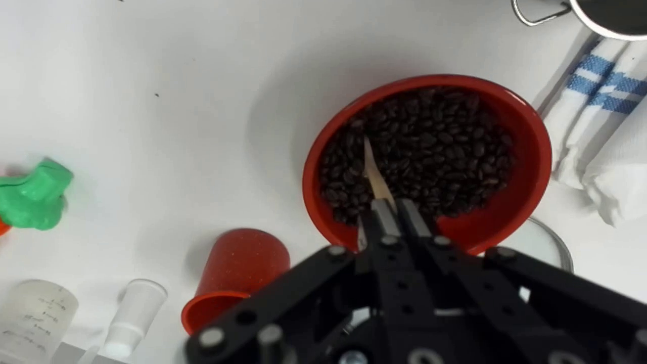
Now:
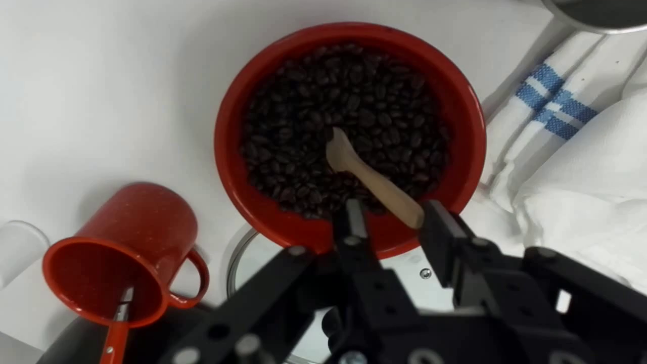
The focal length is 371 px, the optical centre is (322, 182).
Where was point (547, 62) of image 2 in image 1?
[593, 53]
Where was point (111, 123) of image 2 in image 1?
[202, 188]
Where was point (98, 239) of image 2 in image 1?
[224, 292]
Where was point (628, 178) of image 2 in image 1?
out of view
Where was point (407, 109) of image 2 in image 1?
[465, 124]
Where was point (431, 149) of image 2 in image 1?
[495, 155]
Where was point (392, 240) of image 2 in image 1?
[473, 240]
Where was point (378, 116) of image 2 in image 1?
[438, 135]
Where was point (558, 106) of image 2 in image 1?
[612, 87]
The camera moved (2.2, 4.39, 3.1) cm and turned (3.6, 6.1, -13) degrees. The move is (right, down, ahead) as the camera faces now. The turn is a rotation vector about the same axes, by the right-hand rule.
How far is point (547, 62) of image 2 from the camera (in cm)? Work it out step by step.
In image 1: (593, 53)
Lens distortion: small
Without the rotation = (593, 53) rotated by (-3.6, -6.1, 13) degrees = (551, 141)
Shift in y = 141 - 62 = 79 px
Pixels from centre = 141 - 182 = -41 px
Depth = (focal length * move down - pixels from centre * move ahead) / shift = (371 * 4.39 - (-41) * 3.1) / 79 = (1628.69 - (-127.1)) / 79 = 1755.79 / 79 = 22.2 cm
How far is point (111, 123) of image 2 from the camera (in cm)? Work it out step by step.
In image 1: (202, 188)
Lens distortion: small
Without the rotation = (202, 188) rotated by (-3.6, -6.1, 13) degrees = (156, 179)
Shift in y = 179 - 123 = 56 px
Pixels from centre = 179 - 182 = -3 px
Depth = (focal length * move down - pixels from centre * move ahead) / shift = (371 * 4.39 - (-3) * 3.1) / 56 = (1628.69 - (-9.3)) / 56 = 1637.99 / 56 = 29.2 cm
